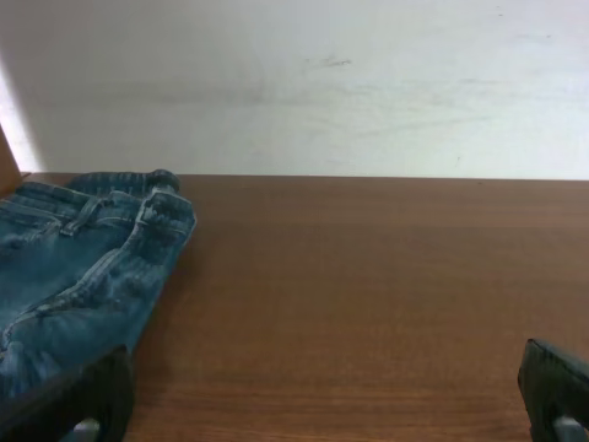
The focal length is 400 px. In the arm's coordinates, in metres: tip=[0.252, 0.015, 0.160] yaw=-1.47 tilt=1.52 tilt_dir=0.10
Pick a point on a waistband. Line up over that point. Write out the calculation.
Waistband: at (130, 197)
Spot straight below the gripper: below the picture
Error right in the picture ≈ -0.220 m
Error up in the picture ≈ 0.325 m
Picture right, in the arm's axes = (cos(yaw), sin(yaw)) = (cos(-1.47), sin(-1.47)) = (0.101, -0.995)
Picture up, in the arm's axes = (-sin(yaw), cos(yaw)) = (0.995, 0.101)
Move = error right * picture right + error up * picture up = -0.220 * (0.101, -0.995) + 0.325 * (0.995, 0.101) = (0.301, 0.252) m
Goal = tip + move = (0.252, 0.015) + (0.301, 0.252) = (0.553, 0.267) m
Distance to move = sqrt(0.301^2 + 0.252^2) = 0.393 m
Already lined up (within 0.02 m)? 0.393 >= 0.02, so no
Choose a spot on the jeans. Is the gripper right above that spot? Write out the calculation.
Jeans: at (54, 269)
Spot straight below the gripper: below the picture
Error right in the picture ≈ -0.251 m
Error up in the picture ≈ 0.222 m
Picture right, in the arm's axes = (cos(yaw), sin(yaw)) = (cos(-1.47), sin(-1.47)) = (0.101, -0.995)
Picture up, in the arm's axes = (-sin(yaw), cos(yaw)) = (0.995, 0.101)
Move = error right * picture right + error up * picture up = -0.251 * (0.101, -0.995) + 0.222 * (0.995, 0.101) = (0.196, 0.272) m
Goal = tip + move = (0.252, 0.015) + (0.196, 0.272) = (0.448, 0.287) m
Distance to move = sqrt(0.196^2 + 0.272^2) = 0.335 m
Lined up (within 0.02 m)? 0.335 >= 0.02, so no
